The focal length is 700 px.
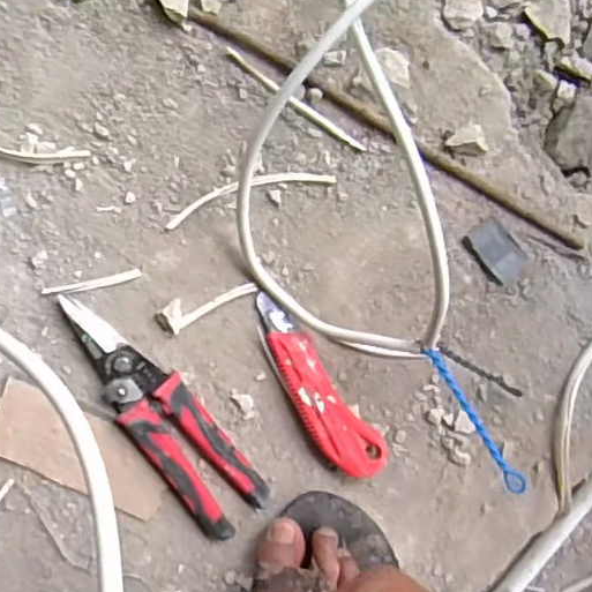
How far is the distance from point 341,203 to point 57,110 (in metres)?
0.223

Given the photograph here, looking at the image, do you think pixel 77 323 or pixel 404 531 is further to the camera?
pixel 404 531

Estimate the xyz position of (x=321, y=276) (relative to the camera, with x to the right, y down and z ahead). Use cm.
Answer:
(1.8, -1.5, 54.1)

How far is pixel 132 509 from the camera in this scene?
52.0 cm

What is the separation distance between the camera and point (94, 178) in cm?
50.1

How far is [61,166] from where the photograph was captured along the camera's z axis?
49.4 centimetres

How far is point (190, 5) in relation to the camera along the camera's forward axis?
1.638ft

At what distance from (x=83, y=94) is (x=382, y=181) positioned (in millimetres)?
236

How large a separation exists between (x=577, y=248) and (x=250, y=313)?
0.892 ft

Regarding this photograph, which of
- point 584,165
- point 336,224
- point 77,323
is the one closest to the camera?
point 77,323

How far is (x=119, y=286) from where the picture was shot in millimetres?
507

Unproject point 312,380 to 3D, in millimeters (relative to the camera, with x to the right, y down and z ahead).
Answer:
(11, 63, 527)

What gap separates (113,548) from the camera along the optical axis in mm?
257

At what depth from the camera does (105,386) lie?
1.647 feet

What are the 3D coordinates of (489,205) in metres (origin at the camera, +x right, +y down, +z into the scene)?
(0.152, -0.072, 0.567)

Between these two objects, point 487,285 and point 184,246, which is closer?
point 184,246

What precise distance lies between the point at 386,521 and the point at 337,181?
269mm

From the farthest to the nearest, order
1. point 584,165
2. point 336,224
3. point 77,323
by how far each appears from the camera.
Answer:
point 584,165 > point 336,224 > point 77,323

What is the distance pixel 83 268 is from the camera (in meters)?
0.503

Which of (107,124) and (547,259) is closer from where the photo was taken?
(107,124)

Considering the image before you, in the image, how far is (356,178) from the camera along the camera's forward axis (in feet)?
1.793

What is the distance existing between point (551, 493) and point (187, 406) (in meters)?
0.311

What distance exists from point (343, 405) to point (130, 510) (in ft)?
0.591
